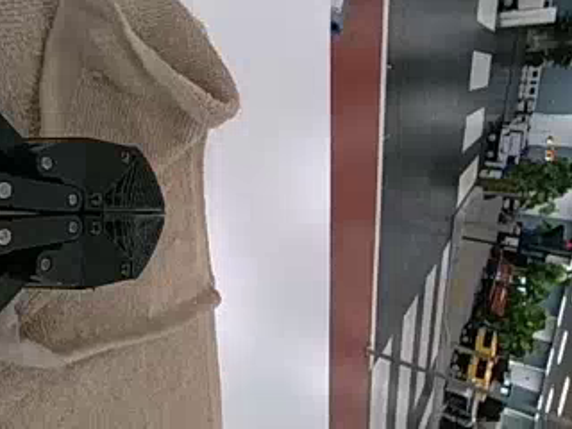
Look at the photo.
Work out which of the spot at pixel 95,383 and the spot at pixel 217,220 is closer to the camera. the spot at pixel 95,383
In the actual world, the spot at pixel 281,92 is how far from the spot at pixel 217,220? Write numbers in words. fourteen centimetres
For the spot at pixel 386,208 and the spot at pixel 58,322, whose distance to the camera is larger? the spot at pixel 386,208
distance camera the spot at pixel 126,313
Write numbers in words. twenty-three centimetres
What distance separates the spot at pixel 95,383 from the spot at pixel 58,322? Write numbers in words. five centimetres
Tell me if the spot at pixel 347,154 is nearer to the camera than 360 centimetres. yes
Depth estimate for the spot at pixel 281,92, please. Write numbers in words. thirty-six centimetres
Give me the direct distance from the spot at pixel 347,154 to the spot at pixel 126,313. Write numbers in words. two hundred forty centimetres
